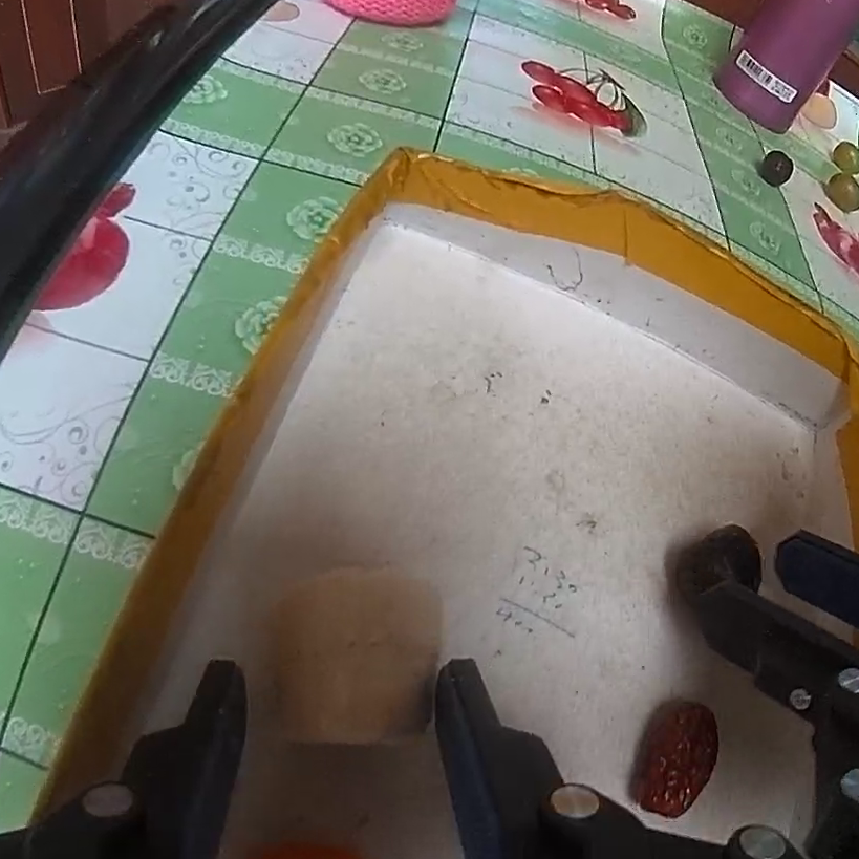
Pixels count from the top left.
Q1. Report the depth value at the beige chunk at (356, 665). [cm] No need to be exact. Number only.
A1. 11

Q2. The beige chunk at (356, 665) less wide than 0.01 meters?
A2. no

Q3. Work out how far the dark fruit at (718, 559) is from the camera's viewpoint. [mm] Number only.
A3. 149

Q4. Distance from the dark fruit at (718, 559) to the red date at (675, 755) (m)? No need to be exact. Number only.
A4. 0.05

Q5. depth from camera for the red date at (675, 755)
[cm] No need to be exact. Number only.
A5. 13

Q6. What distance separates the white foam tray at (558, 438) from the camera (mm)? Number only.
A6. 173

